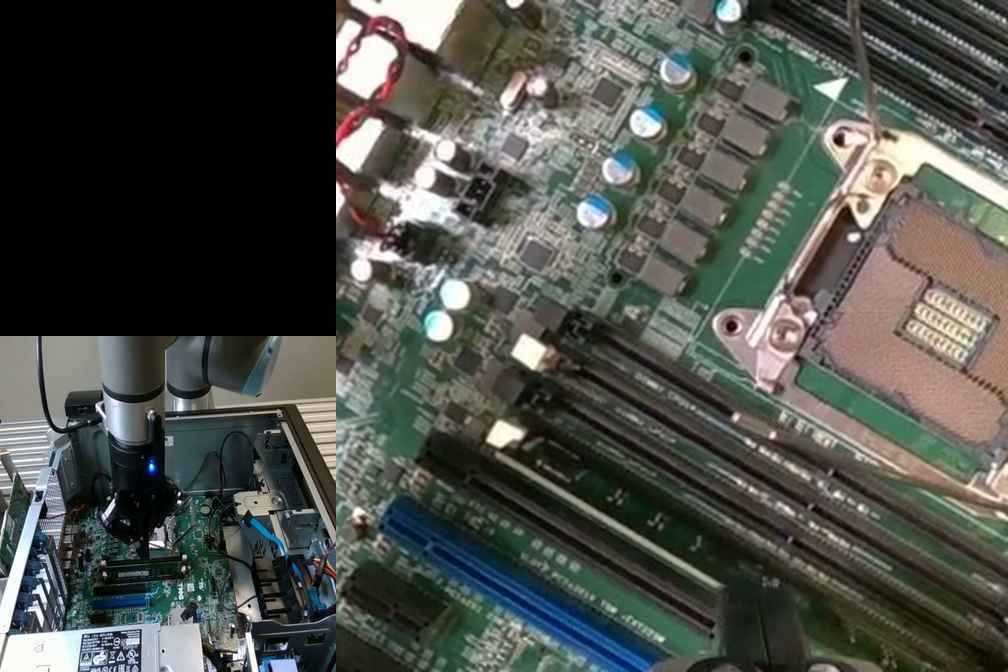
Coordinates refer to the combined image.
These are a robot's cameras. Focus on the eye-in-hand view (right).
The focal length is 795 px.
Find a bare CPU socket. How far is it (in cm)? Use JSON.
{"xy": [930, 308], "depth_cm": 20.3}
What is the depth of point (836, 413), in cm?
20.5
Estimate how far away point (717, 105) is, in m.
0.206
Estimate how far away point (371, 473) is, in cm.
21.3
